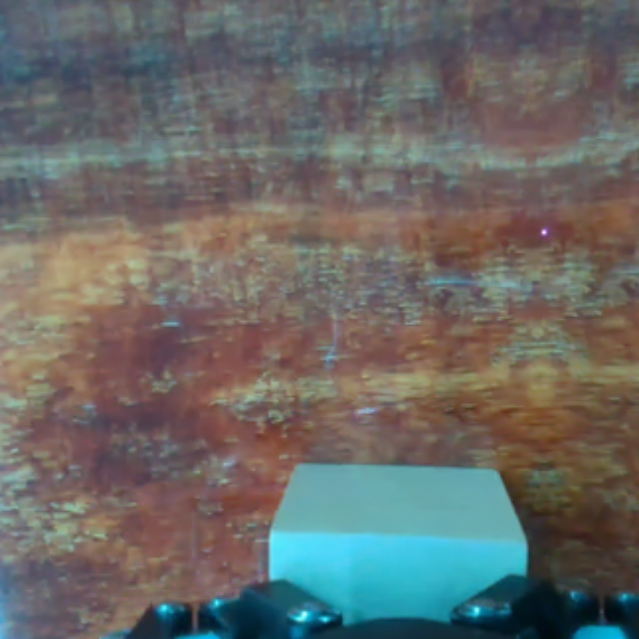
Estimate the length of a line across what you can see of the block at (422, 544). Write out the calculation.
True size ~ 5.0 cm
Opposite edges: (269, 541), (527, 547)
Size in the image = sqrt((527 - 269)**2 + (547 - 541)**2) = 258 px
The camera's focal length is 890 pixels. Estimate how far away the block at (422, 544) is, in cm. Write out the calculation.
Distance = focal length * true size / size in the image = 890 * 5.0 / 258 = 17.2 cm
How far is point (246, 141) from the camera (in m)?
0.249
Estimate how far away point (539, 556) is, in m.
0.262
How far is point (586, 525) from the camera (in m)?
0.262
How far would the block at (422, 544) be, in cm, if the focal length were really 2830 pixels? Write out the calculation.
Distance = focal length * true size / size in the image = 2830 * 5.0 / 258 = 54.8 cm
